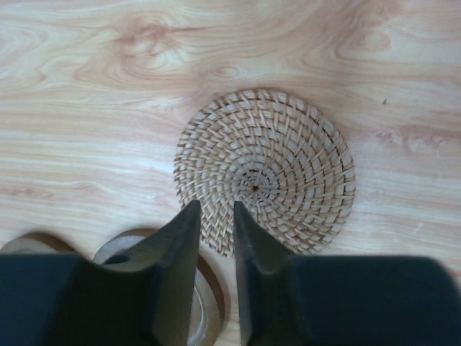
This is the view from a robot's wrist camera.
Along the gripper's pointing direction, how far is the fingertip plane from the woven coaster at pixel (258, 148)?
Looks like 3.1 centimetres.

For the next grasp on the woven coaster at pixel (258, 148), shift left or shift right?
Going by the photo, right.

